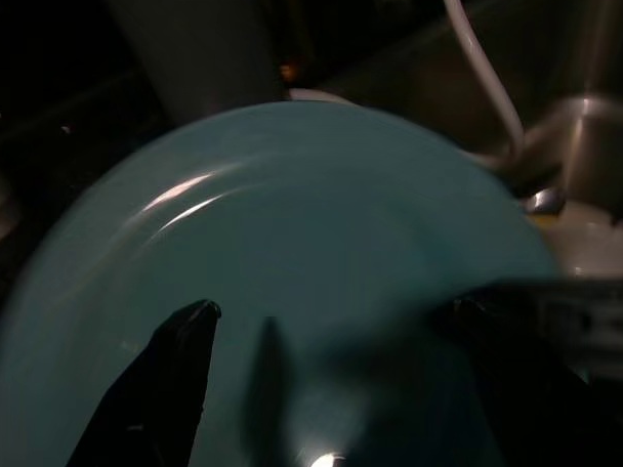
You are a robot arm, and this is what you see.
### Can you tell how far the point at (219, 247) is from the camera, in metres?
It's roughly 0.155 metres from the lens.

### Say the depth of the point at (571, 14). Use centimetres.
It's about 47.6 centimetres away.

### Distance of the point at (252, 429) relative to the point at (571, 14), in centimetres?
Best guess: 56.5 centimetres.

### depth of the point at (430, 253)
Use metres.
The depth is 0.138 metres.

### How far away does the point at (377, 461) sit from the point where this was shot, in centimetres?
That's 12.6 centimetres.

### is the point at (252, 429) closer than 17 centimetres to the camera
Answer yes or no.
Yes

